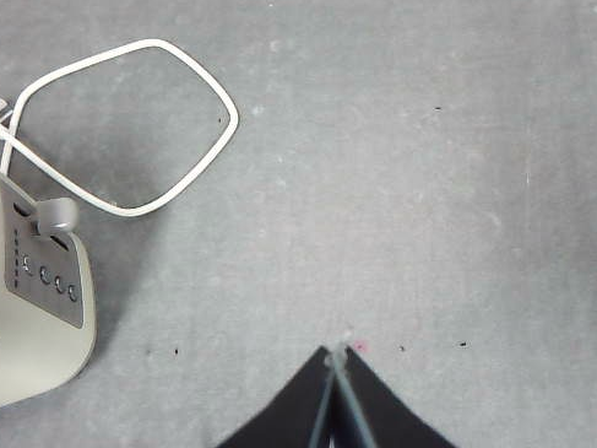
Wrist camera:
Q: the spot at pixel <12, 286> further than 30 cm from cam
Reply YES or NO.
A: YES
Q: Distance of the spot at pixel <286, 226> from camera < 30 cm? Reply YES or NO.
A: NO
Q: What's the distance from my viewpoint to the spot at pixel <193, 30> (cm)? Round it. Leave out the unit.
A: 64
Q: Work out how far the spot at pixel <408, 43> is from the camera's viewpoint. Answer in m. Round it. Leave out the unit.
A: 0.60
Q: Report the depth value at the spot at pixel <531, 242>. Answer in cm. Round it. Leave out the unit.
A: 49
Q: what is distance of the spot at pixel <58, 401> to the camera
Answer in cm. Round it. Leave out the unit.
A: 48
